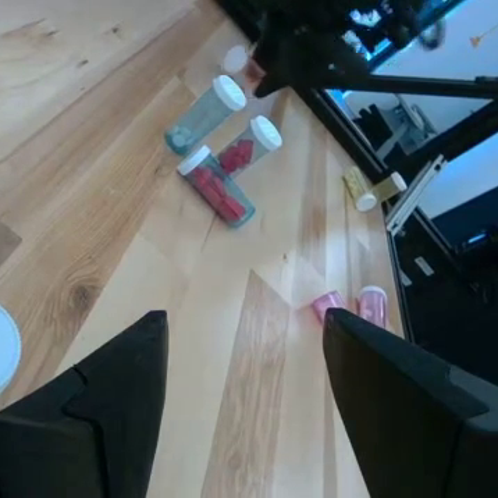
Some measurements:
### If the white cap near (230, 92) is struck on the side facing away from the small pink bottle near (372, 301), which way does it get knocked from the camera's view, right or left?
Right

### If a vertical line is drawn on the image halfway between the white cap near (230, 92) and the small pink bottle near (372, 301), is the white cap near (230, 92) to its right or left?
Left

### After a quarter turn clockwise of the image, which of the small pink bottle near (372, 301) or the white cap near (230, 92) lies closer to the left edge?
The small pink bottle

### Zoomed in at the top of this image and scrolling down, which of the small pink bottle near (372, 301) or the white cap near (230, 92) comes into view first?
The white cap

